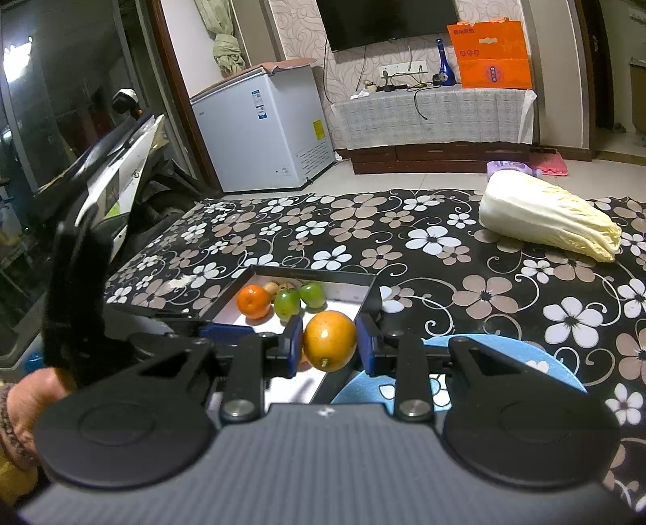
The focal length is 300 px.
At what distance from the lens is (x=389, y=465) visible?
0.135ft

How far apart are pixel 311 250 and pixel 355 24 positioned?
1.96m

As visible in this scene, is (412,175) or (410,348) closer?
(410,348)

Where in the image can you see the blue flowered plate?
(549, 370)

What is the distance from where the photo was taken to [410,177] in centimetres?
172.2

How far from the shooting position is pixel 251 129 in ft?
6.08

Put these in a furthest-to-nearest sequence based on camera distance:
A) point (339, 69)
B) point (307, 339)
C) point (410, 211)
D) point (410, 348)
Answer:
point (339, 69)
point (410, 211)
point (307, 339)
point (410, 348)

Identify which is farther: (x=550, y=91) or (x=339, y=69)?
(x=339, y=69)

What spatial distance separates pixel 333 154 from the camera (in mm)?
2299

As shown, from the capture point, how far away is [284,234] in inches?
20.51

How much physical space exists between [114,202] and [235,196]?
1.33 meters

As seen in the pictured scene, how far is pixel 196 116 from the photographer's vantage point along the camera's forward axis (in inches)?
78.95

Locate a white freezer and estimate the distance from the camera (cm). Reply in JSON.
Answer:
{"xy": [261, 132], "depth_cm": 183.8}

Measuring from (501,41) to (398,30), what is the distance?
30.05 inches

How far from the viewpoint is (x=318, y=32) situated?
1800mm

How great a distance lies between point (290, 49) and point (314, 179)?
1.10m

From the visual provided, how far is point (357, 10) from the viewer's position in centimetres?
155.7

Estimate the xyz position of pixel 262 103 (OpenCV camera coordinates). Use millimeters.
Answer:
(-407, -908, 1696)

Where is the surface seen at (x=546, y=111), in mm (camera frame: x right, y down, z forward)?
(1404, -882, 1393)
